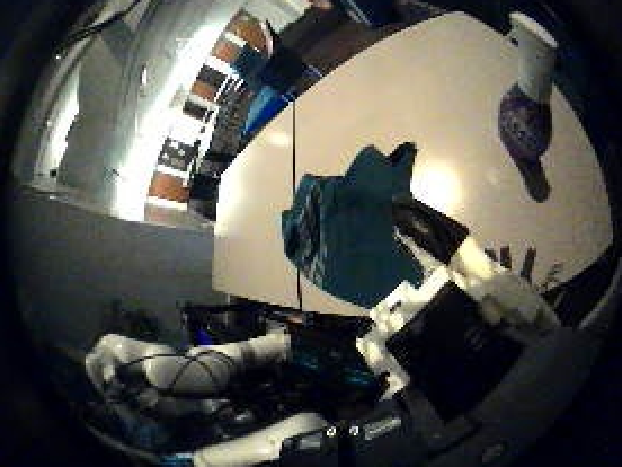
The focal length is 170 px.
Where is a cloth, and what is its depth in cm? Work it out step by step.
Position in the image: (339, 231)
Edges: (348, 171), (355, 304)
Apparent size = √((355 - 348)² + (304 - 171)²) = 133 px
Real size ≈ 27.8 cm
Depth = focal length × real size / apparent size = 170 × 27.8 / 133 = 35.5 cm
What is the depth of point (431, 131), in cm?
30.1
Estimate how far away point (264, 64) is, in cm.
120.6
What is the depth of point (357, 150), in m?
0.431
